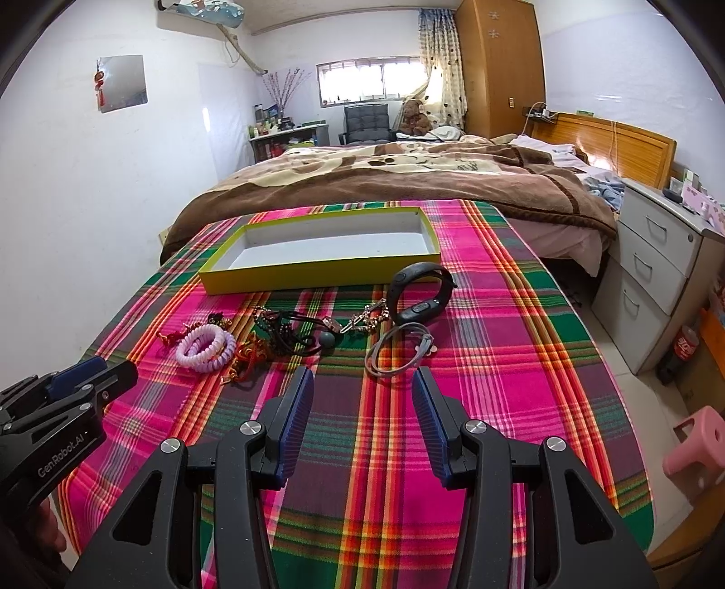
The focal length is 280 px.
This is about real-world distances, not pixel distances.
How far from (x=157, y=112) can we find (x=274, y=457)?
2140 millimetres

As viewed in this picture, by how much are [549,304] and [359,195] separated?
69.3 cm

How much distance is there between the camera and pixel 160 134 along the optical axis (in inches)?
48.15

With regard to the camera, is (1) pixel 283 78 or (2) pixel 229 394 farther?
(1) pixel 283 78

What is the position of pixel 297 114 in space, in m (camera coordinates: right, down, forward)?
(-0.689, -2.072, 2.487)

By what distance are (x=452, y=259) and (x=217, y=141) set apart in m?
2.42

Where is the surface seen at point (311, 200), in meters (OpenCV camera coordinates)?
(-0.154, -0.327, 0.828)

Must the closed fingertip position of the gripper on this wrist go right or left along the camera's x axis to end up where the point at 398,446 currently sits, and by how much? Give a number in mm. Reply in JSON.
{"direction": "right", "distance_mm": 22}

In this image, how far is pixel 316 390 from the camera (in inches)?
7.66

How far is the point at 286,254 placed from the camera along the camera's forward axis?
37.2cm

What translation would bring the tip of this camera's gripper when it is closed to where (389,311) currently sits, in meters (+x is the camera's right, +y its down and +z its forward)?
(0.023, -0.030, 0.098)

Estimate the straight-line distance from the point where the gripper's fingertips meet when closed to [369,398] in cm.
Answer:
6.3

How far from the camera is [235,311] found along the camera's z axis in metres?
0.28

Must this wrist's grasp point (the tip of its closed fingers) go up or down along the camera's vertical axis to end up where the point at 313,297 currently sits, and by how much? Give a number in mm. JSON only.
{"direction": "up", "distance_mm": 43}

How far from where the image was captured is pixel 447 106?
222.6 centimetres

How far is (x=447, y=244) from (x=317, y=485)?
0.32 meters

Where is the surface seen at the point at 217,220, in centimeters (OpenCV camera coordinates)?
(-48.5, -28.5, 83.0)

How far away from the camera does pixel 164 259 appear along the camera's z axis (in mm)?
877

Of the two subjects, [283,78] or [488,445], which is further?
[283,78]

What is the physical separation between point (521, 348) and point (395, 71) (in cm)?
319.0

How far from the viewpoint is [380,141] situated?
2.32 meters

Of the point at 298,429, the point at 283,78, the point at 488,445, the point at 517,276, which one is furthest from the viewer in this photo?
the point at 283,78

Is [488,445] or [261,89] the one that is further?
[261,89]

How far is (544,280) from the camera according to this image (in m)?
0.27

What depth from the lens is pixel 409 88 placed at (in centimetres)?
225.8

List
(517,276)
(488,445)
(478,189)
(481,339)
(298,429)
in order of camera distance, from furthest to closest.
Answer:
(478,189) → (517,276) → (481,339) → (298,429) → (488,445)

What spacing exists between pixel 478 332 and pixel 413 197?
2.121ft
